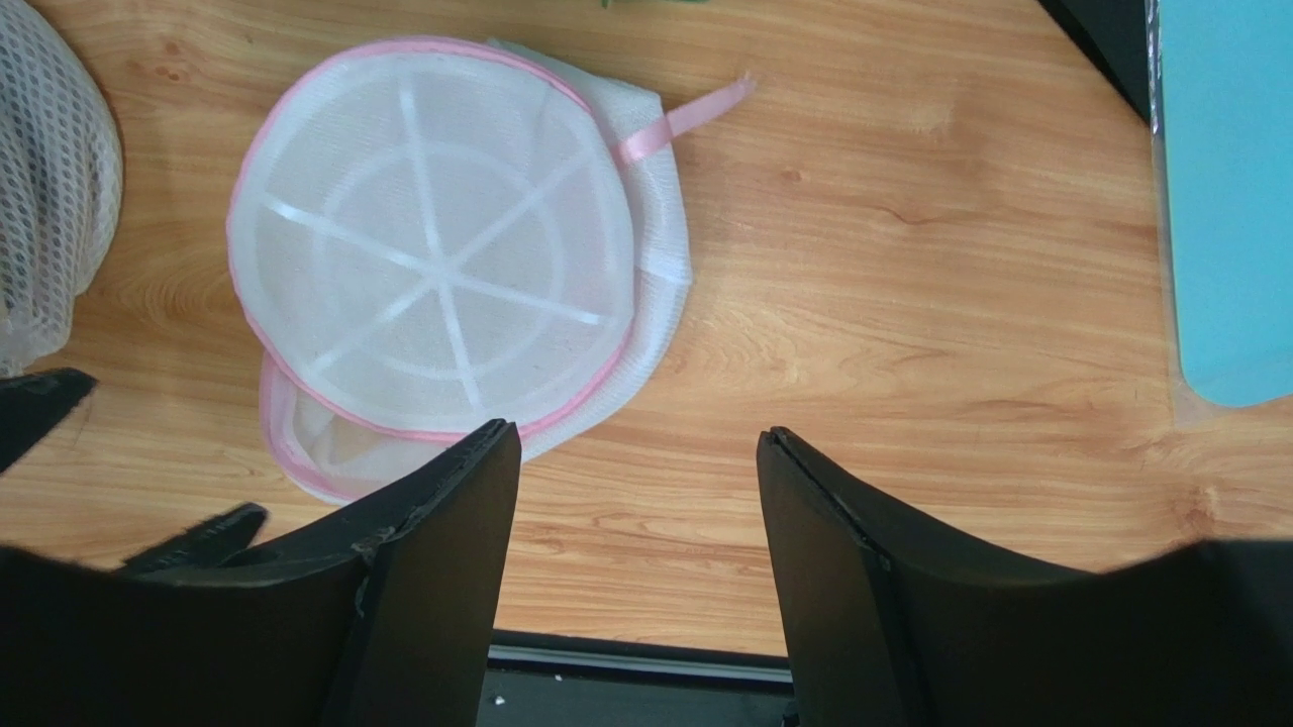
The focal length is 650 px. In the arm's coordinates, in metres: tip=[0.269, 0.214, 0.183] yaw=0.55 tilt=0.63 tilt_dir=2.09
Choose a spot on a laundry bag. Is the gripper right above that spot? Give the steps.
Laundry bag: pixel (460, 264)
Going straight down, the gripper lands at: (633, 325)
Gap right in the image ≈ -0.064 m
Gap up in the image ≈ 0.030 m
Image right, in the arm's axes = (cos(yaw), sin(yaw)) = (cos(0.55), sin(0.55)) = (0.853, 0.523)
Image up, in the arm's axes = (-sin(yaw), cos(yaw)) = (-0.523, 0.853)
Move = gap right · image right + gap up · image up = -0.064 · (0.853, 0.523) + 0.030 · (-0.523, 0.853) = (-0.070, -0.008) m
New position = tip + move = (0.269, 0.214) + (-0.070, -0.008) = (0.199, 0.206) m
Length of the move = √((-0.070)² + (-0.008)²) = 0.070 m
Lined up (within 0.02 m)? 0.070 ≥ 0.02, so no
